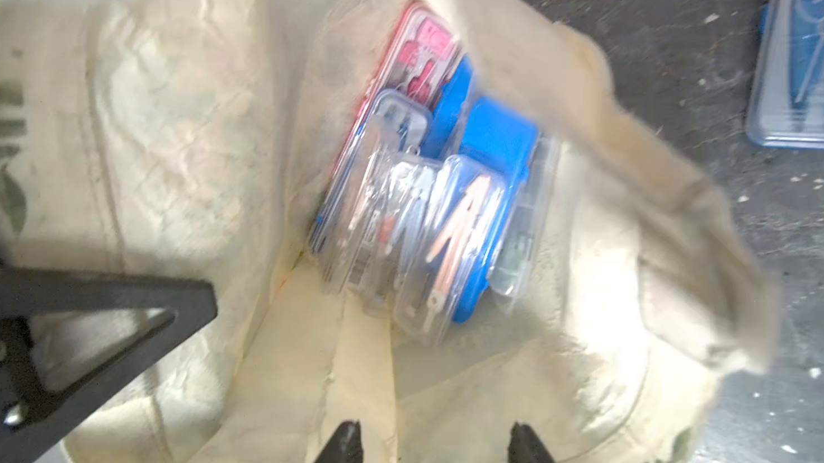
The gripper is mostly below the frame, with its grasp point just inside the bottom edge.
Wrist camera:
| Own-frame vertical fingertip shift toward the bag at pixel column 147, row 103 | Up |
| L/R of the bag at pixel column 147, row 103 w.r.t. gripper | Left |
| distance from camera to the bag at pixel column 147, row 103 | 12.6cm |
